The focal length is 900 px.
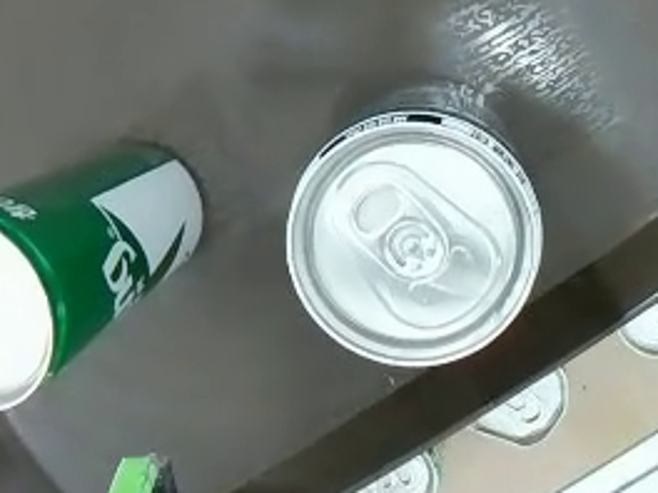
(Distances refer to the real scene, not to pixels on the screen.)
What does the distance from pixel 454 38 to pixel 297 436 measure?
0.183 meters

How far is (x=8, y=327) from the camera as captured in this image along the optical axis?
23.8cm

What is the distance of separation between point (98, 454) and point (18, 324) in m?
0.188

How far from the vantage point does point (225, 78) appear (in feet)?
1.155

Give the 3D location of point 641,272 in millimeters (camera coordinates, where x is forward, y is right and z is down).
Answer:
(330, 118, 11)

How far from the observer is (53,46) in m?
0.358

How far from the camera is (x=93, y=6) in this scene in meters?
0.351

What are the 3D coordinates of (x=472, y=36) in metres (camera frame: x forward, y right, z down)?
(0.335, 0.054, -0.080)

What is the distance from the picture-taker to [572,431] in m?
0.566

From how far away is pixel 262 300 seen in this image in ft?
1.232

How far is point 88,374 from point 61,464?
5.2cm

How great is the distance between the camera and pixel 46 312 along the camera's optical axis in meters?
0.236

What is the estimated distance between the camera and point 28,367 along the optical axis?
0.241m

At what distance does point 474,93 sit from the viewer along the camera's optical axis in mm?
340

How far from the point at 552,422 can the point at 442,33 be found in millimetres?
196

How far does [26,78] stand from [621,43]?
0.242 m

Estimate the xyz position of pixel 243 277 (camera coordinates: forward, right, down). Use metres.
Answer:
(0.374, -0.036, 0.013)

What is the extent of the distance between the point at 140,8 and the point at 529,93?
0.158 metres
